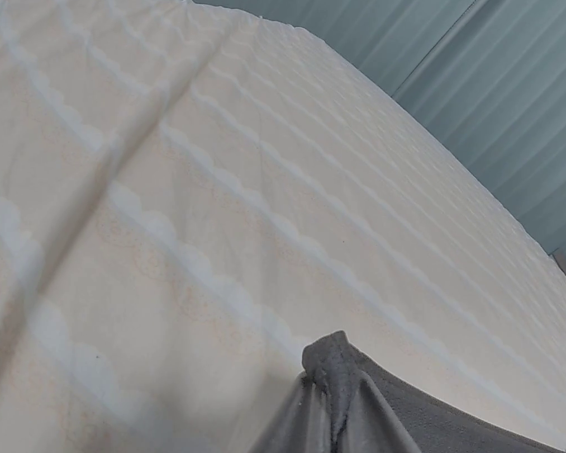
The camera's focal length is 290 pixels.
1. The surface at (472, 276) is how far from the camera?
348 mm, roughly.
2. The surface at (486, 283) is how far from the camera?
362 mm, roughly.
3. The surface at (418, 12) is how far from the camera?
1007 mm, roughly.
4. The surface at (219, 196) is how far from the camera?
208 mm, roughly.
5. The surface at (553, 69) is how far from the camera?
834 mm, roughly.
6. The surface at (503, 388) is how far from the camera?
224 mm, roughly.
